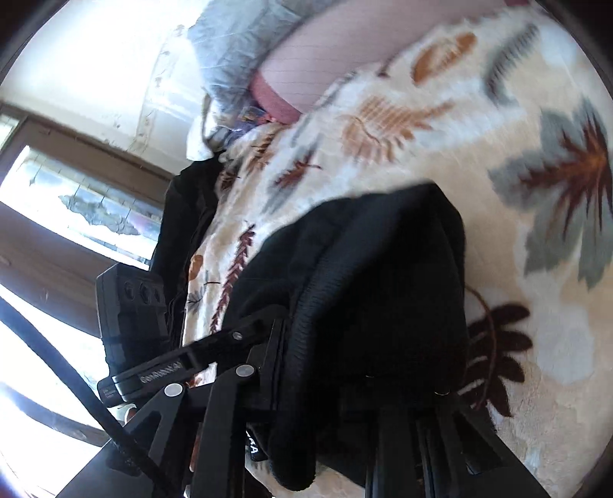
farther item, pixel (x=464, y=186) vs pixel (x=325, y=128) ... pixel (x=325, y=128)
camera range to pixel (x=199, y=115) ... 25.0 inches
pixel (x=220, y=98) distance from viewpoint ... 20.0 inches
